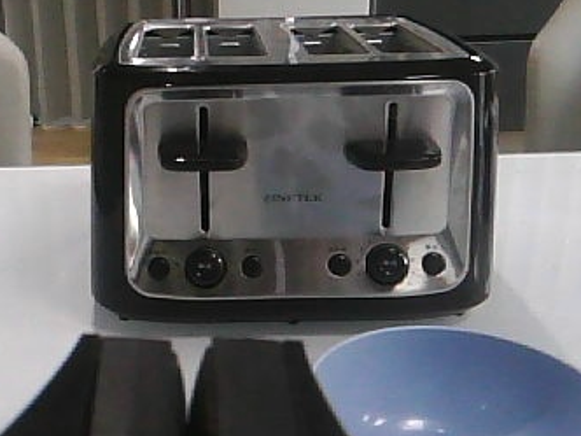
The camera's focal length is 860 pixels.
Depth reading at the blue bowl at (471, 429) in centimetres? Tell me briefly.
It's 45.0 centimetres away.

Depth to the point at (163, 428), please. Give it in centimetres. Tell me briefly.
It's about 9.5 centimetres away.

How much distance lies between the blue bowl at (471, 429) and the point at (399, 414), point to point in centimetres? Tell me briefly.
Estimated: 3.6 centimetres.

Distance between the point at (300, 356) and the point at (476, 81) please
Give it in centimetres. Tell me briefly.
The distance is about 44.7 centimetres.

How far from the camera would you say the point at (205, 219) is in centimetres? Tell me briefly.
Estimated at 54.1 centimetres.

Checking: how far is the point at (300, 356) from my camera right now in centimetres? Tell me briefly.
11.2 centimetres.

